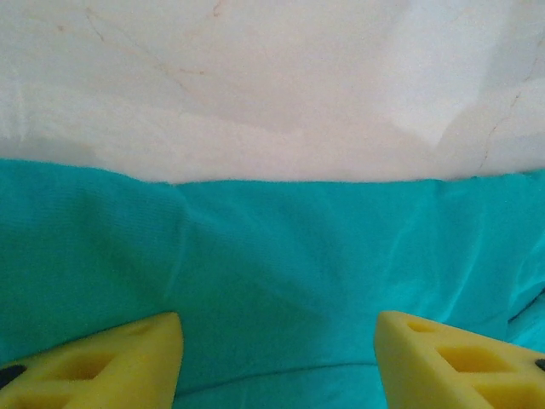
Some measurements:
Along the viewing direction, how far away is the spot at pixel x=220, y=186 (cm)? Estimated at 10.4 cm.
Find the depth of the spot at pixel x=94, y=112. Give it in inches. The depth is 3.3 in.
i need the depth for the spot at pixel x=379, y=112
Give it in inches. About 5.8 in.
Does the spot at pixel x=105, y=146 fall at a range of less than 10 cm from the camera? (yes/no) Yes.
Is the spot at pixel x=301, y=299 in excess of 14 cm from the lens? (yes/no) No.
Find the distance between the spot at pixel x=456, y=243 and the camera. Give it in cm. Somewhere near 17.3 cm.
